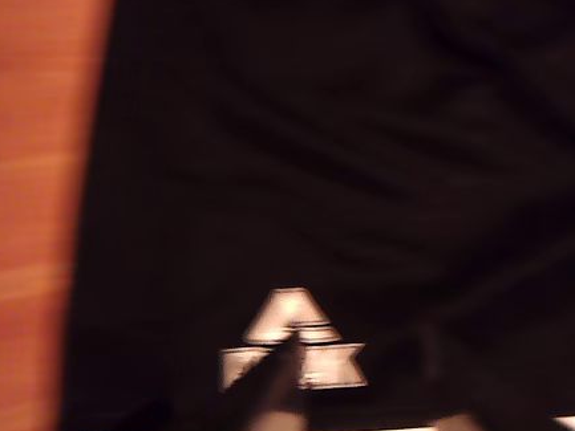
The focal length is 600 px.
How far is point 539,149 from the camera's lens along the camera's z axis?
0.27 m

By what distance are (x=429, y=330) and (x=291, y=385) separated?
139mm

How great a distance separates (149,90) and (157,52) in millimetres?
21

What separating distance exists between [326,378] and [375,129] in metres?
0.12

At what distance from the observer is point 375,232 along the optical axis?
257mm

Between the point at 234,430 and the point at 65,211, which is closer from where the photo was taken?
the point at 234,430

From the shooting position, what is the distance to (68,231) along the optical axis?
25.5 cm

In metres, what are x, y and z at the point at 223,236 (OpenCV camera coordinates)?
(-0.026, 0.009, 0.255)

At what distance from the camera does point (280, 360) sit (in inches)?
4.59

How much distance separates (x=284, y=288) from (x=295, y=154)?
0.203ft

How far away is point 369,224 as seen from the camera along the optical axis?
258mm

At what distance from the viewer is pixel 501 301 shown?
0.25 meters

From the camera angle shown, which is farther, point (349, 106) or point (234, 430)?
point (349, 106)

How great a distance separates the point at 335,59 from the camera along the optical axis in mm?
290

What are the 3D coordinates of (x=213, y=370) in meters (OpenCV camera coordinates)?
(-0.028, 0.060, 0.236)

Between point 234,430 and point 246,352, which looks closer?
point 234,430

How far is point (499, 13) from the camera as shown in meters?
0.31

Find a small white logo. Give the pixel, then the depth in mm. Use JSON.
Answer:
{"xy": [333, 365], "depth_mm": 238}
